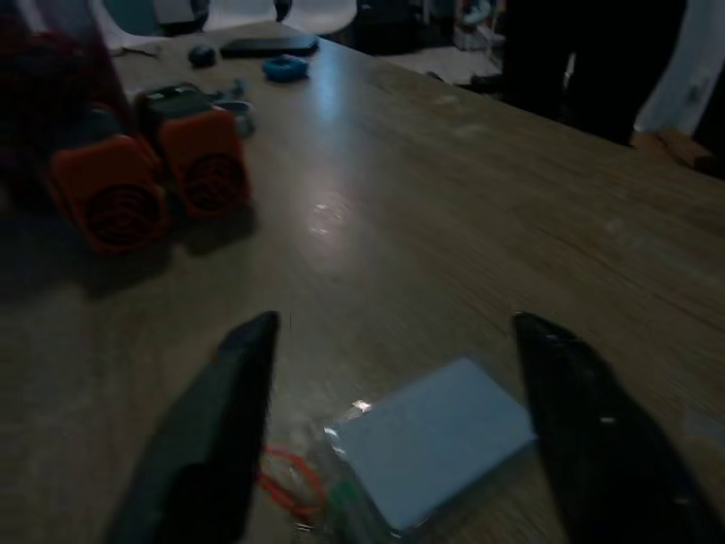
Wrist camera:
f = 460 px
camera to pixel (296, 143) longer than camera to pixel (612, 332)? Answer yes or no. Answer: yes
Between pixel (612, 332) and pixel (667, 222), what's the distance? (Unit: centimetres) Answer: 12.1 centimeters
What's the distance to pixel (517, 268) from the camera position? (Unit: centimetres) Answer: 28.1 centimeters
need distance pixel (397, 336) to pixel (27, 433)
(Unit: centimetres) Answer: 18.6 centimeters
